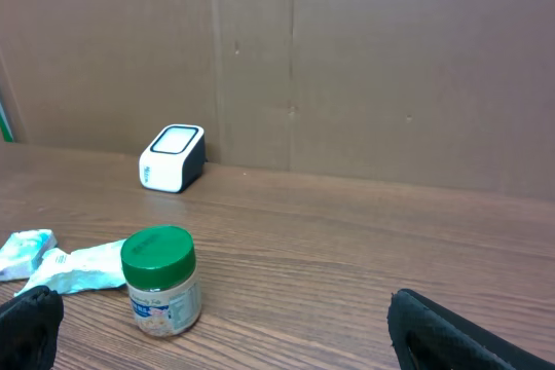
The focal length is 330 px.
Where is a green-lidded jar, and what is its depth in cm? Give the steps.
Pixel: (157, 252)
Edges: (153, 226), (170, 335)
Size in pixels = sqrt((170 - 153)^2 + (335 - 226)^2) = 110 px
Physical size ≈ 10.1 cm
Depth = focal length * physical size / size in pixels = 330 * 10.1 / 110 = 30.3 cm
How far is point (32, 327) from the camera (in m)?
0.082
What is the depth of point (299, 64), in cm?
56.6
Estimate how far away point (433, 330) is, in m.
0.074
